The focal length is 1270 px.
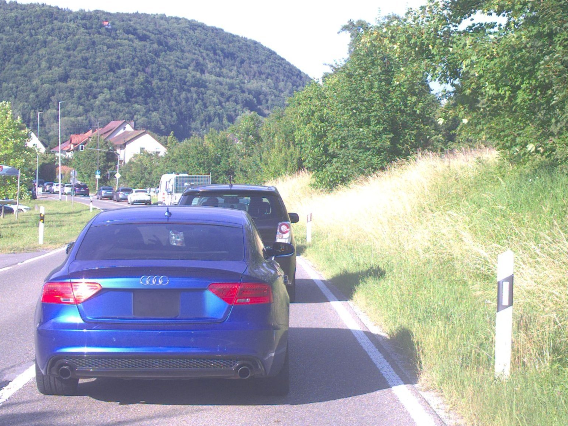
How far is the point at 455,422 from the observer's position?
28.1 feet

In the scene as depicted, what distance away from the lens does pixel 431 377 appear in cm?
1052

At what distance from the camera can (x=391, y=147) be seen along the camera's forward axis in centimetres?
5764

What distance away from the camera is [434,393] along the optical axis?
32.0 ft

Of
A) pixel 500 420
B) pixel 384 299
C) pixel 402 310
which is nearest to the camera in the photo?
pixel 500 420

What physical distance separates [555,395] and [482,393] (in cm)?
57

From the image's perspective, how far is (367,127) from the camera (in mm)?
57061

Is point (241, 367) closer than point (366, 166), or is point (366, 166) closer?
point (241, 367)

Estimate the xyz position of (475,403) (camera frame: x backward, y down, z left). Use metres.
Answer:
(-8.72, 1.30, -1.31)

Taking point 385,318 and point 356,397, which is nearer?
point 356,397

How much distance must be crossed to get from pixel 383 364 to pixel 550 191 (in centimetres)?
1429

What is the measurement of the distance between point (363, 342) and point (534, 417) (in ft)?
16.4

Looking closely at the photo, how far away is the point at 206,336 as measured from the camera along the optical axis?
825 centimetres

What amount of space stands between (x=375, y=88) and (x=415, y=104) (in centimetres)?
209

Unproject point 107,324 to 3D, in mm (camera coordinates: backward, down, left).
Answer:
(-8316, 726, 1156)

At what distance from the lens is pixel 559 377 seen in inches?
362

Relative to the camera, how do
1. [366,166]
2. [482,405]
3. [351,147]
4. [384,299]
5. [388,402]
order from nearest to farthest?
[482,405], [388,402], [384,299], [366,166], [351,147]

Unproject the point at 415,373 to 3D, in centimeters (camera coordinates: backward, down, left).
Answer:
(-1094, 137, -113)

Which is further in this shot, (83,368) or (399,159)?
(399,159)

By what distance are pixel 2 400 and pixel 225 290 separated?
6.49ft

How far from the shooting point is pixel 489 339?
37.3 feet

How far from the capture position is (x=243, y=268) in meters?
8.48

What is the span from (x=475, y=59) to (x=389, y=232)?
823cm
